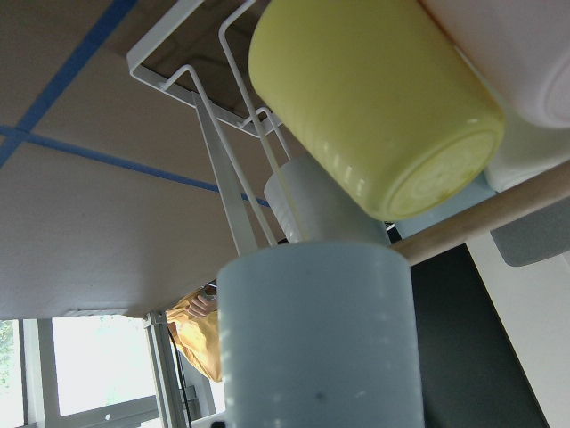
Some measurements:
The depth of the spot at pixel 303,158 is 273 mm.
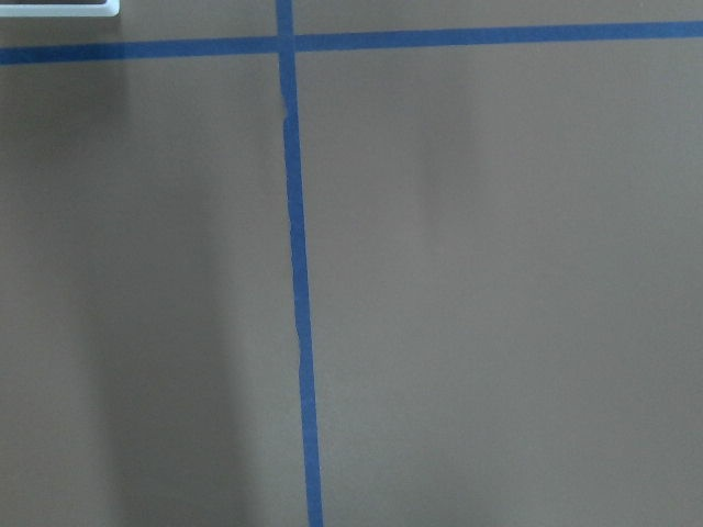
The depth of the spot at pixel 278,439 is 338 mm.
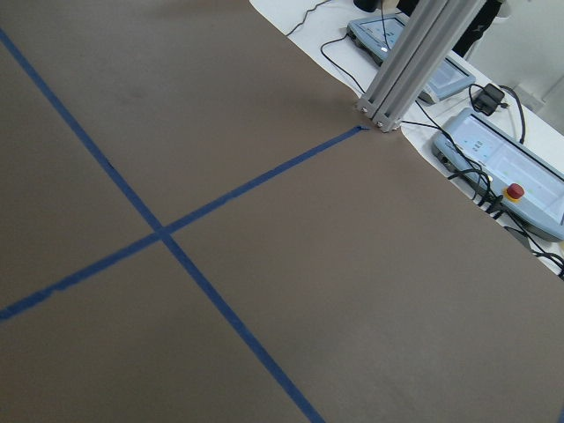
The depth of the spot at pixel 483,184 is 736 mm.
